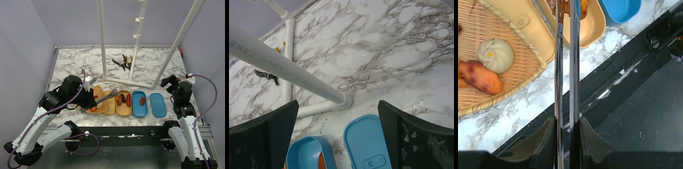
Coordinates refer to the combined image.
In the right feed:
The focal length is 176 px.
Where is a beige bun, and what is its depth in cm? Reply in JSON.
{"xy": [496, 55], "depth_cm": 28.6}
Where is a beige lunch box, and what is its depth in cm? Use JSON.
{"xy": [594, 25], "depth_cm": 39.4}
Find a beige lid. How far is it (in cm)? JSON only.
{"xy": [516, 16], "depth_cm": 32.6}
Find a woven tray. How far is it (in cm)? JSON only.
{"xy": [458, 11], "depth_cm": 27.9}
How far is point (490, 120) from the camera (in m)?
0.34
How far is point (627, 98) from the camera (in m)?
0.48
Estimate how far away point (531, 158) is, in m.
0.07
